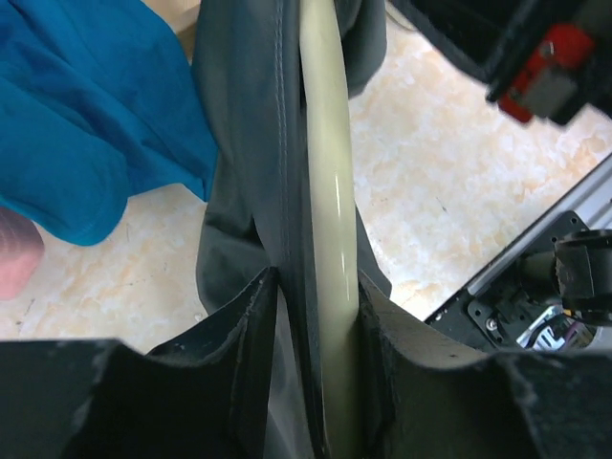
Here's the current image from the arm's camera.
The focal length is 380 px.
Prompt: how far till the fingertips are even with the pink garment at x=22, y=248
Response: 47mm

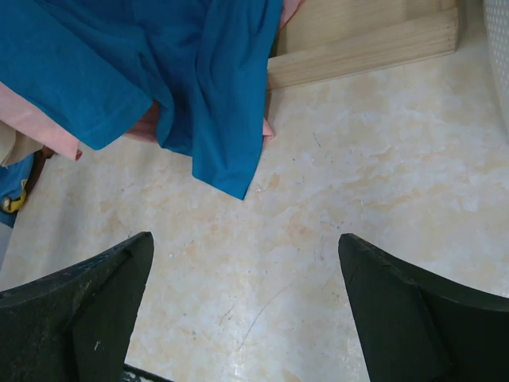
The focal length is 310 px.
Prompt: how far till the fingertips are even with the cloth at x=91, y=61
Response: 177mm

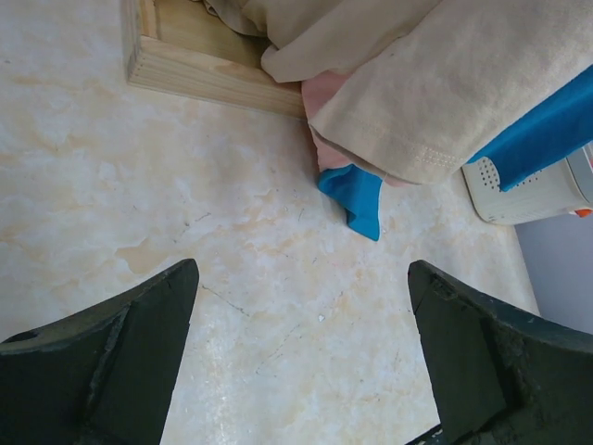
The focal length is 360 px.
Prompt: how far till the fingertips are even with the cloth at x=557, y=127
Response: 157mm

